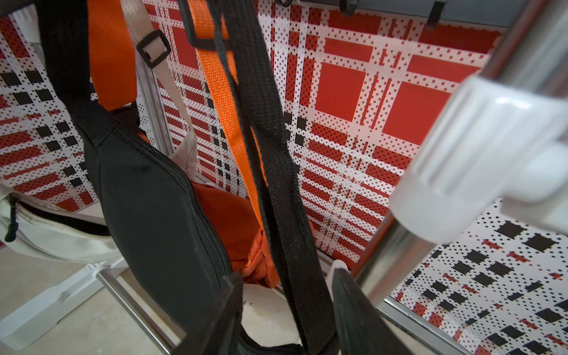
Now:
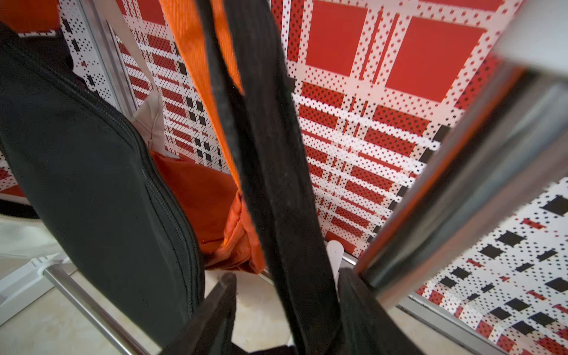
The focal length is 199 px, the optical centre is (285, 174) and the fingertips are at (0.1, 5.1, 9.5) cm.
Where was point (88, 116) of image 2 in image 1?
[156, 169]
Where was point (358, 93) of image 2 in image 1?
[359, 135]
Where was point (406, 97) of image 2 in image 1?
[400, 141]
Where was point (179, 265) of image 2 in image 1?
[217, 280]
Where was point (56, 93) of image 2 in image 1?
[139, 156]
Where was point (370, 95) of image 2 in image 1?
[369, 137]
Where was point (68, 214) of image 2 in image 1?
[136, 238]
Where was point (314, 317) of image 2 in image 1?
[314, 324]
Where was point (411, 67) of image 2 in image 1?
[403, 119]
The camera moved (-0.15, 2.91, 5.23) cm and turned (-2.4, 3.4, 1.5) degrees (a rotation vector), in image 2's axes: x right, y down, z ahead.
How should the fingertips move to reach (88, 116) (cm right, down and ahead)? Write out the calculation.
In image 1: (156, 169)
Lens distortion: small
Corrected for the turn = (156, 169) rotated by (2.4, -3.4, -1.5) degrees = (138, 164)
Shift in x = 138 - 88 = 50 px
Pixels from centre = 138 - 285 = -147 px
Depth = (focal length × move right - pixels from centre × move ahead) / shift = (199 × (-0.15) - (-147) × 5.23) / 50 = (-29.85 - (-768.81)) / 50 = 738.96 / 50 = 14.8 cm
Right of the camera ≈ -14.7 cm
Down from the camera ≈ -4.1 cm
From the fingertips = (right, down, depth) - fingertips = (-14.7, -4.1, 14.8) - (0.1, 5.1, 9.5) = (-14.8, -9.2, 5.3) cm
Would the fingertips close on that exact spot? no
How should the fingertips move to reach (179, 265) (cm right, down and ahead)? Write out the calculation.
In image 1: (217, 280)
Lens distortion: small
Corrected for the turn = (217, 280) rotated by (2.4, -3.4, -1.5) degrees = (208, 274)
Shift in x = 208 - 179 = 29 px
Pixels from centre = 208 - 285 = -77 px
Depth = (focal length × move right - pixels from centre × move ahead) / shift = (199 × (-0.15) - (-77) × 5.23) / 29 = (-29.85 - (-402.71)) / 29 = 372.86 / 29 = 12.9 cm
Right of the camera ≈ -6.9 cm
Down from the camera ≈ 5.5 cm
From the fingertips = (right, down, depth) - fingertips = (-6.9, 5.5, 12.9) - (0.1, 5.1, 9.5) = (-7.0, 0.4, 3.4) cm
Would the fingertips close on that exact spot? no
